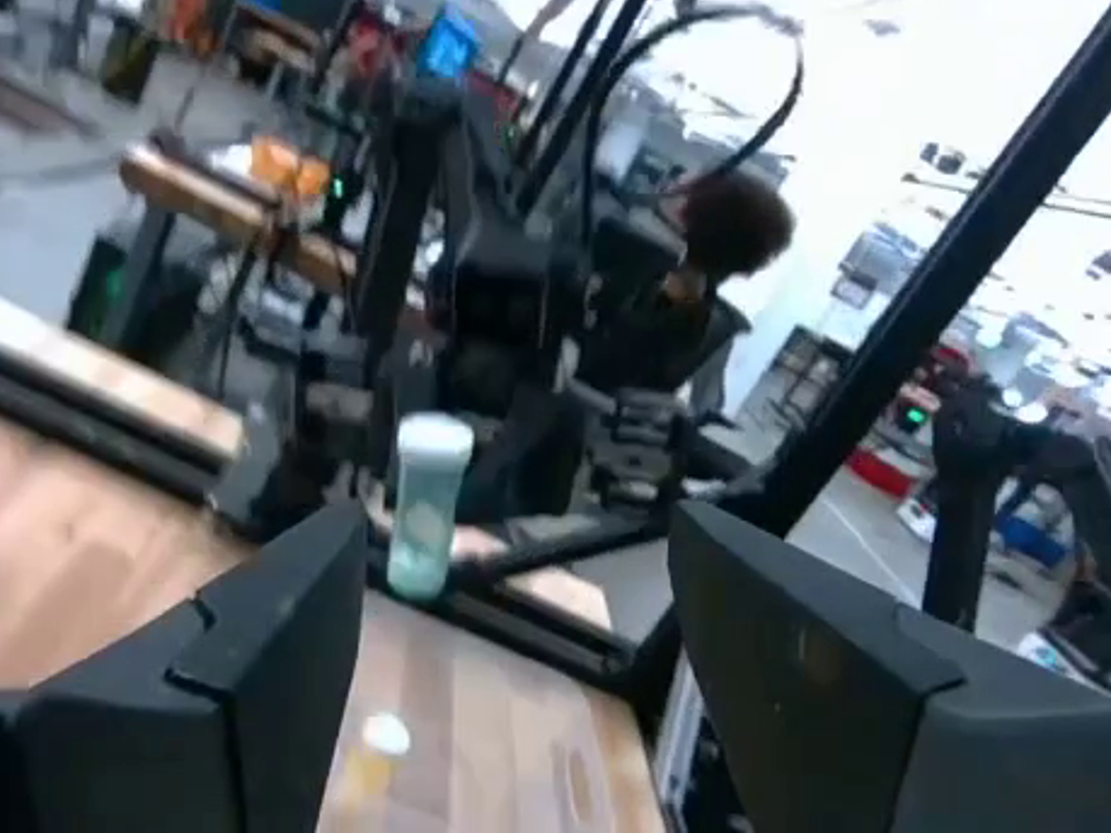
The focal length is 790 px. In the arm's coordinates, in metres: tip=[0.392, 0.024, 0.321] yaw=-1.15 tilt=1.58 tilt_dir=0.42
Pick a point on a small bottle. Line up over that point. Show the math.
Small bottle: at (436, 437)
Spot straight below the gripper: below the image
Gap right in the image: about 0.009 m
Gap up in the image: about 0.179 m
Image right, in the arm's axes = (cos(yaw), sin(yaw)) = (cos(-1.15), sin(-1.15)) = (0.408, -0.913)
Image up, in the arm's axes = (-sin(yaw), cos(yaw)) = (0.913, 0.408)
Move = gap right * image right + gap up * image up = 0.009 * (0.408, -0.913) + 0.179 * (0.913, 0.408) = (0.167, 0.065) m
Target = tip + move = (0.392, 0.024) + (0.167, 0.065) = (0.559, 0.089) m
Length of the move = sqrt(0.167^2 + 0.065^2) = 0.179 m
Lined up before the move (within 0.02 m)? 0.179 >= 0.02, so no
